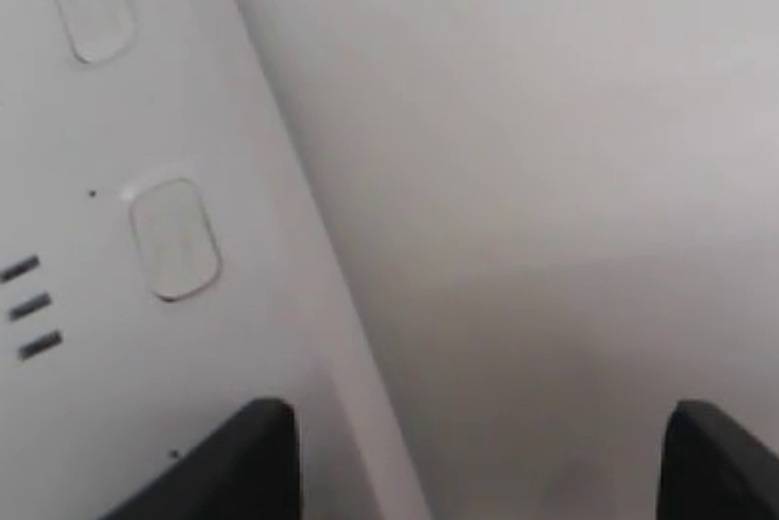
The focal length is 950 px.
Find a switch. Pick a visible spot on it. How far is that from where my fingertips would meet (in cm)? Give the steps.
Where the fingertips would meet: at (477, 518), depth ≈ 12.0 cm
Switch: at (173, 238), depth ≈ 14.2 cm
Ahead = object depth - fingertip depth = 14.2 - 12.0 = 2.2 cm
Right of the fingertips ≈ -4.5 cm
Down from the fingertips ≈ -3.5 cm
Total distance = √(ahead² + right² + down²) = √(2.2² + (-4.5)² + (-3.5)²) = 6.1 cm
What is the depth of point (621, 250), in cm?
15.5
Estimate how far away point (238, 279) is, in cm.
13.9
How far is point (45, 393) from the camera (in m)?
0.14
